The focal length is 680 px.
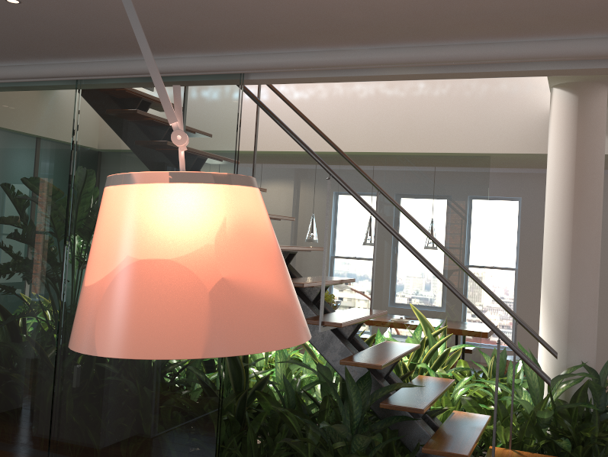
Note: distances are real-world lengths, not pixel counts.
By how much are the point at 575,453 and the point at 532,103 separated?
2457 millimetres

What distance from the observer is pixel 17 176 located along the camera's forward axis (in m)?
3.53

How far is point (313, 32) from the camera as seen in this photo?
258 centimetres

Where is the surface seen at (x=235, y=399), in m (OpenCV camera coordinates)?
(-0.36, 0.89, 3.55)

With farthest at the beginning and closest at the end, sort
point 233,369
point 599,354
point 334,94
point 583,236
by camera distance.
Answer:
point 599,354
point 334,94
point 583,236
point 233,369

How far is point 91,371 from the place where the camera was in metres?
3.30

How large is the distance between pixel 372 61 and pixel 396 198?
104 inches

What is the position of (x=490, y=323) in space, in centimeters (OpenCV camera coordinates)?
(78, 40, 281)

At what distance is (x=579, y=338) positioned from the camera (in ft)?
12.7

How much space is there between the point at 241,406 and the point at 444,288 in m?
2.22

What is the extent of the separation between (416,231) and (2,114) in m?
3.01

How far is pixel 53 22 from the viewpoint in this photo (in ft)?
8.84

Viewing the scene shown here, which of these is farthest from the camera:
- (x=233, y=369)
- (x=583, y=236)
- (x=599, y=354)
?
(x=599, y=354)

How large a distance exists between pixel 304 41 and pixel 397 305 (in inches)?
117

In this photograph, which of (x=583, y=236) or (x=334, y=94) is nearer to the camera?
(x=583, y=236)

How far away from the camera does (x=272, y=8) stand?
2343 millimetres

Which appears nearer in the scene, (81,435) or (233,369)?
(81,435)

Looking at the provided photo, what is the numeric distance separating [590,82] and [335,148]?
5.06ft

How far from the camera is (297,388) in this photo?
3.73 metres

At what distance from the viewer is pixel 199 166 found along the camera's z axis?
10.2 feet

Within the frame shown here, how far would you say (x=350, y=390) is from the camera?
9.91ft

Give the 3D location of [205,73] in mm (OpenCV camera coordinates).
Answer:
(-448, -705, 3088)
